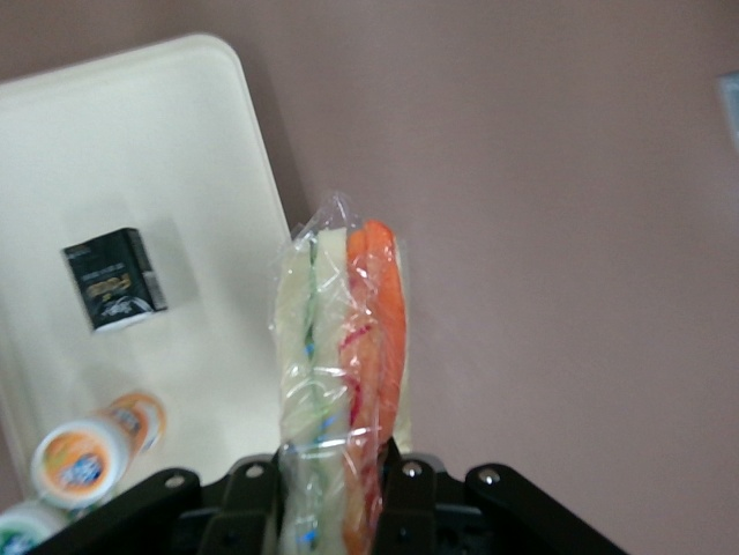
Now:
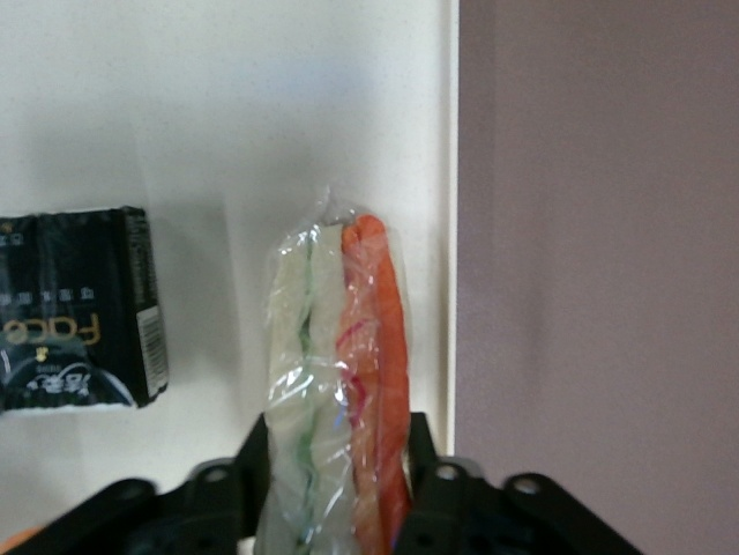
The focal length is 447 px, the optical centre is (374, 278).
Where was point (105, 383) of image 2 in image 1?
[137, 303]
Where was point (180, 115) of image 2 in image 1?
[143, 182]
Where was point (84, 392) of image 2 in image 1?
[129, 309]
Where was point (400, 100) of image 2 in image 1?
[241, 146]
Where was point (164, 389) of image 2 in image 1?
[166, 308]
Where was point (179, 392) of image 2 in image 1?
[174, 313]
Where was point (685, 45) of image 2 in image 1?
[372, 81]
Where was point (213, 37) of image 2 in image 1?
[149, 144]
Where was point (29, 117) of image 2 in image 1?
[77, 203]
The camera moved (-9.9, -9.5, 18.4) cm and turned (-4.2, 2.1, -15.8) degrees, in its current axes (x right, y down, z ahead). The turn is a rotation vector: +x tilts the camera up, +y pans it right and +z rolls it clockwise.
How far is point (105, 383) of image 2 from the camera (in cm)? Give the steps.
Same point in image 1: (137, 303)
Lens distortion: small
With the camera's turn undone = (137, 303) rotated by (4.2, -2.1, 15.8) degrees = (122, 201)
Parallax in y = 201 − 383 = -182 px
Pixels from centre = 201 − 278 = -77 px
Depth = (focal length × move down − pixels from centre × move ahead) ÷ parallax = (447 × (-9.5) − (-77) × 18.4) ÷ (-182) = (-4246.5 − (-1416.8)) ÷ (-182) = -2829.7 ÷ (-182) = 15.5 cm
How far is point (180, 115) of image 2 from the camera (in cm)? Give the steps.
Same point in image 1: (143, 182)
Lens distortion: small
With the camera's turn undone = (143, 182) rotated by (4.2, -2.1, 15.8) degrees = (157, 81)
Parallax in y = 81 − 115 = -34 px
Pixels from centre = 81 − 278 = -197 px
Depth = (focal length × move down − pixels from centre × move ahead) ÷ parallax = (447 × (-9.5) − (-197) × 18.4) ÷ (-34) = (-4246.5 − (-3624.8)) ÷ (-34) = -621.7 ÷ (-34) = 18.3 cm
